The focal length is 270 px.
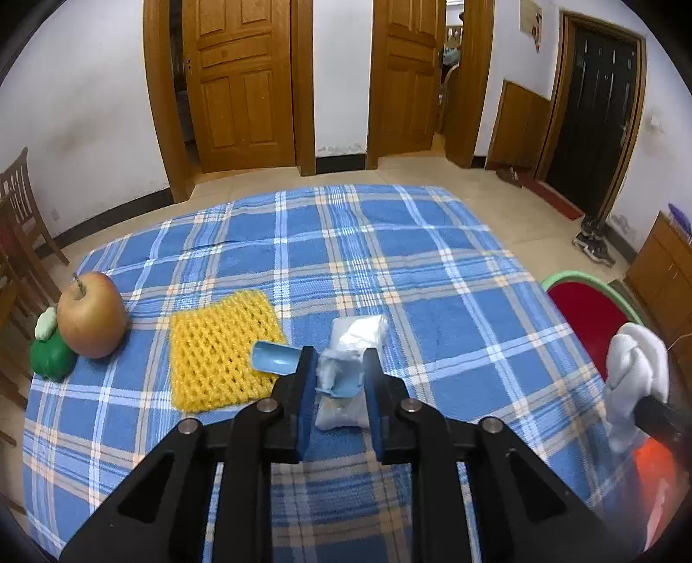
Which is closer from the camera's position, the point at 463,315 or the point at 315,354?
the point at 315,354

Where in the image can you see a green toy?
[52,354]

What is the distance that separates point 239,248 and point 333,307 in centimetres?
11.5

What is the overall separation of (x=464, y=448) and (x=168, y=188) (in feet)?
6.228

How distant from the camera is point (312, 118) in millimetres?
1390

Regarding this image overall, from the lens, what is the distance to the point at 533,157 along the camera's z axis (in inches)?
75.88

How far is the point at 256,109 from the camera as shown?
4.751 ft

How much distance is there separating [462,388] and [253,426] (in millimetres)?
137

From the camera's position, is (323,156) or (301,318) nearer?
(301,318)

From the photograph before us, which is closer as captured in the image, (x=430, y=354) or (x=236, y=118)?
(x=430, y=354)

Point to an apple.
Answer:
(90,320)

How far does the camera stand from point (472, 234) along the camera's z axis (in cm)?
26.5

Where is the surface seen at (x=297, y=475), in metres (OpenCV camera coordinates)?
(-0.024, 0.101, 0.115)

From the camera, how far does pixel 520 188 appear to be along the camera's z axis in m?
1.797

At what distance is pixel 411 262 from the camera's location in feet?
0.760

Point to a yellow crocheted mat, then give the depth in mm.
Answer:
(220,346), 155 mm

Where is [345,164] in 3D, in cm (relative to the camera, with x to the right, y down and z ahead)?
(1.7, -82.9, 168.3)

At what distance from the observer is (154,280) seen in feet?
0.696

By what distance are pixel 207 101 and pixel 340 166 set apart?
1.110m

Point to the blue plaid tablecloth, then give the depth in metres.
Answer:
[432,303], 0.201 metres

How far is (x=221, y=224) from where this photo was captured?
0.271m
